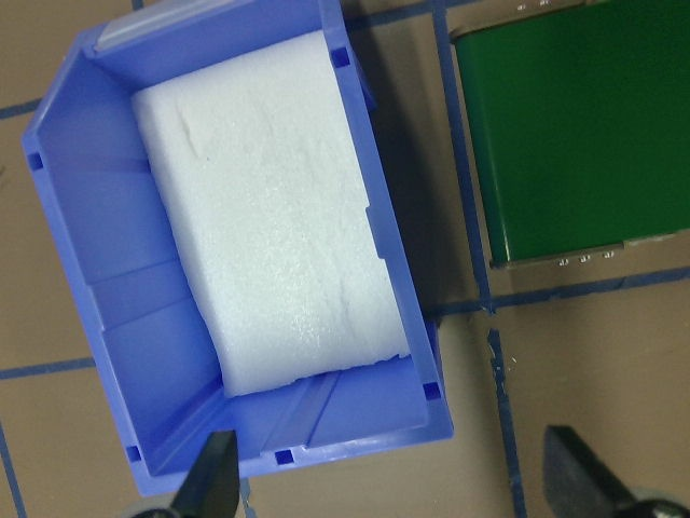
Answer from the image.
**Question:** Find the depth of the spot at (199, 345).
A. 399 mm
B. 576 mm
C. 832 mm
**Answer:** A

**Question:** Distance from the spot at (317, 441) to the spot at (660, 450)?
A. 430 mm
B. 290 mm
C. 196 mm
D. 637 mm
**Answer:** B

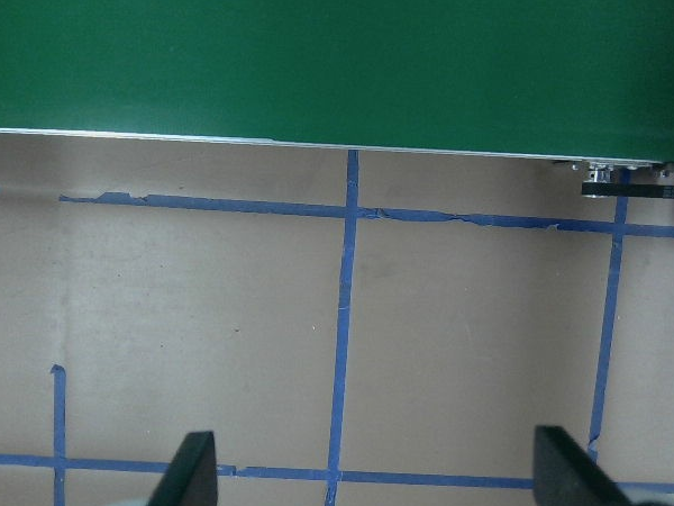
**Question:** Find the depth of the spot at (16, 273).
A. 453 mm
B. 695 mm
C. 1630 mm
D. 1064 mm
**Answer:** A

**Question:** Distance from the spot at (23, 234) to the spot at (16, 273)?
A. 16 mm
B. 35 mm
**Answer:** B

